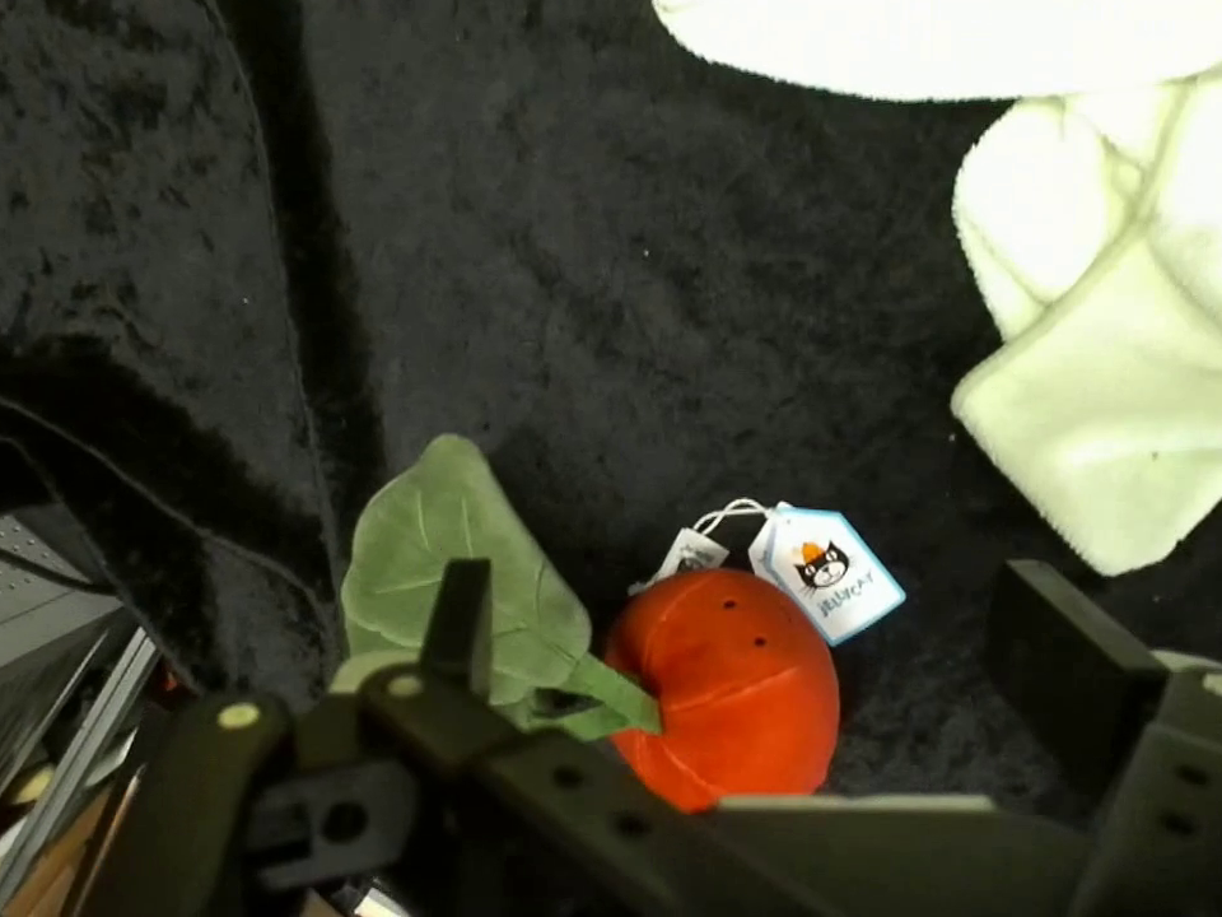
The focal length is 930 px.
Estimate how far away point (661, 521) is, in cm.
34.6
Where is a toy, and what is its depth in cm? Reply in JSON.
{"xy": [756, 688], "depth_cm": 27.9}
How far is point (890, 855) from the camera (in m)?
0.089
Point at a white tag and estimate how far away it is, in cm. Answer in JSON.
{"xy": [828, 575], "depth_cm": 33.4}
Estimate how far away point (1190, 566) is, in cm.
30.4
